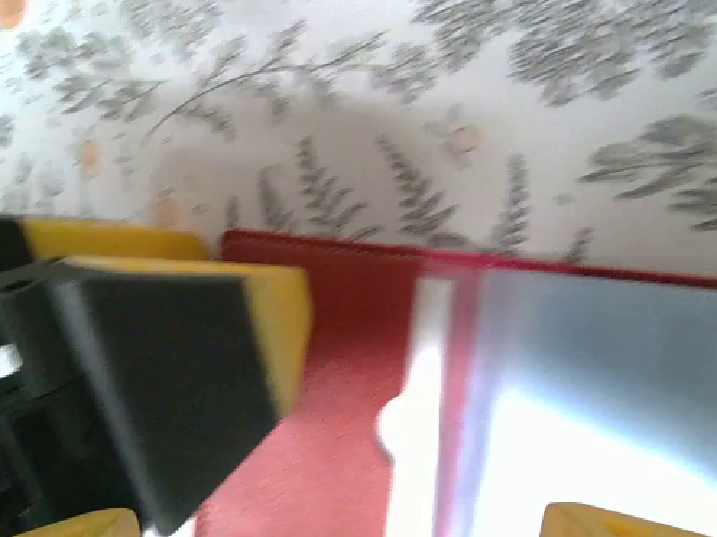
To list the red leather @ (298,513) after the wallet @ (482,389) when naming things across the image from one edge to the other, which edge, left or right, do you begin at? Right.
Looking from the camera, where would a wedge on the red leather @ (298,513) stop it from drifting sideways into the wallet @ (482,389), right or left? Right.
